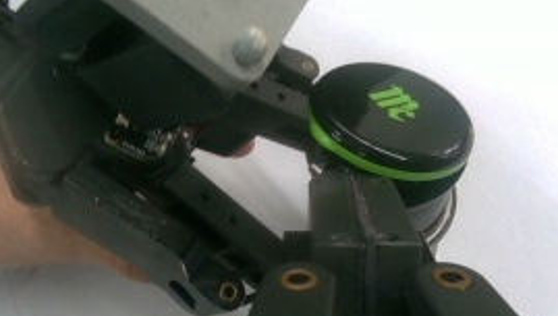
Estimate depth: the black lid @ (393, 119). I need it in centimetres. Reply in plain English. Maybe 10.7 cm.
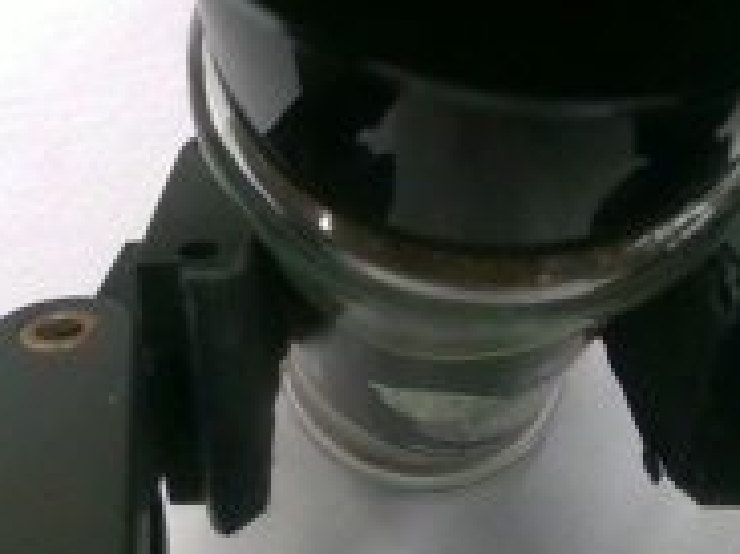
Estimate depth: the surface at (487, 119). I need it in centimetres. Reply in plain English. Maybe 3.5 cm.
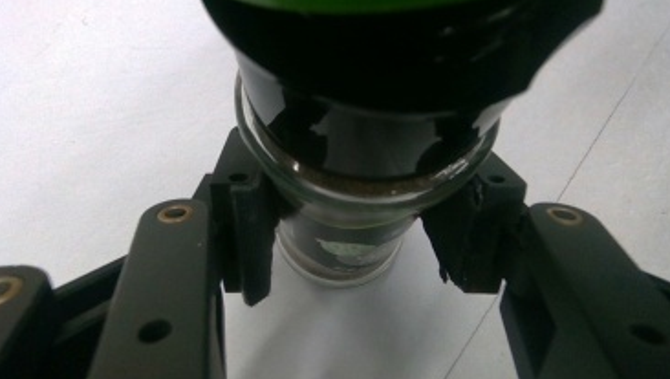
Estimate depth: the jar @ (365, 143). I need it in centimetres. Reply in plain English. Maybe 4.3 cm.
